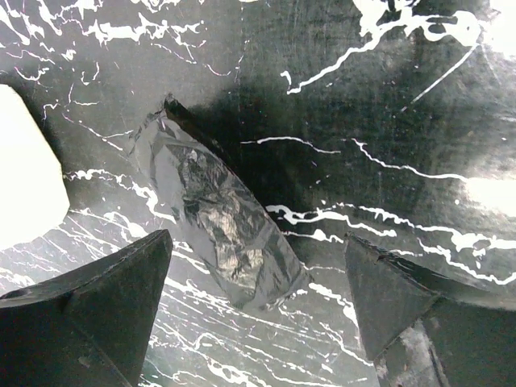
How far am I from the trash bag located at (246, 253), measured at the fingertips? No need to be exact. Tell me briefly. Measured at the fingertips, my distance to the trash bag located at (246, 253) is 2 cm.
